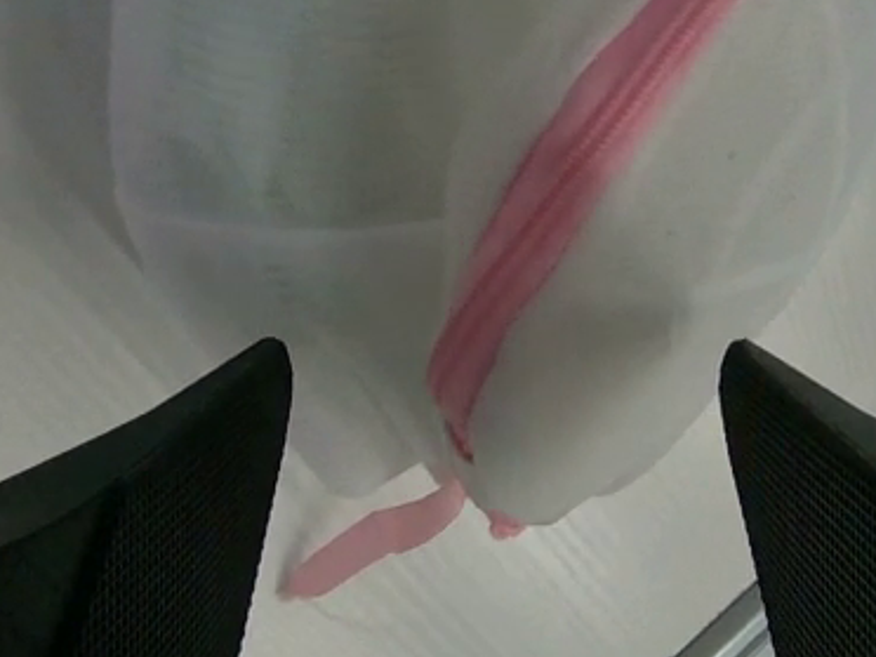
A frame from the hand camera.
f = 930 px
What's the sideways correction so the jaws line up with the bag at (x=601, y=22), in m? 0.015 metres right.
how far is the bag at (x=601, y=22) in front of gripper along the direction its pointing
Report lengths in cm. 2.8 centimetres.
